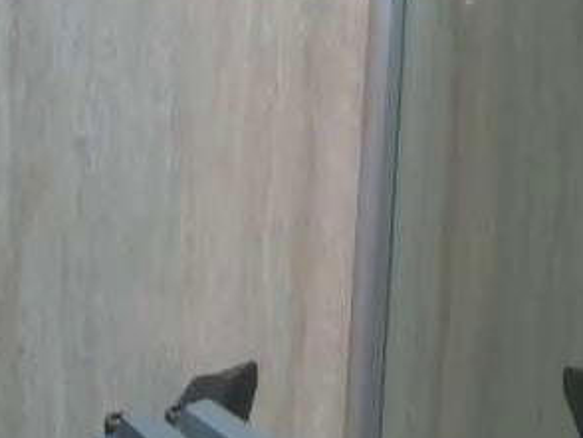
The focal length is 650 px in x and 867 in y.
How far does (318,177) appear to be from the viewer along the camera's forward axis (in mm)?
815

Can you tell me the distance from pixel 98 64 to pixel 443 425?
478mm

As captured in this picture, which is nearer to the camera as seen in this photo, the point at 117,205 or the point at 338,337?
the point at 117,205

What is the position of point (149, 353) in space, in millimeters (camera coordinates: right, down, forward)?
(-148, 107, 724)

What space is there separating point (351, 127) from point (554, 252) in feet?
0.999

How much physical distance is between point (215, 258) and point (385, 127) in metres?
0.250

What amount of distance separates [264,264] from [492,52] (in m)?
0.325

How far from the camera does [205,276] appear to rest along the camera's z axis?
29.47 inches

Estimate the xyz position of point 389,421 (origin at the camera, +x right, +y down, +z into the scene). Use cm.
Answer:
(12.7, 19.2, 82.4)

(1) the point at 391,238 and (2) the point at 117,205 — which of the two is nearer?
(2) the point at 117,205

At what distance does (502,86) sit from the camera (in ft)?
2.245

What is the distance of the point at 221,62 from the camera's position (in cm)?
73.5

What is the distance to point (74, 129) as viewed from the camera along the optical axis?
0.664 metres

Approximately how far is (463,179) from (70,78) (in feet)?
1.388

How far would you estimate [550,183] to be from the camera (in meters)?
0.627

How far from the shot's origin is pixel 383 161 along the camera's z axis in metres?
0.827

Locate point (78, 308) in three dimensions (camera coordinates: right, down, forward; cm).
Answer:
(-20.8, 6.5, 68.3)

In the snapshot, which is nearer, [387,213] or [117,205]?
[117,205]

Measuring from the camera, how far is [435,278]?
2.507ft

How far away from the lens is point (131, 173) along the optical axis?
2.284 ft

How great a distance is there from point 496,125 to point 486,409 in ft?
0.765
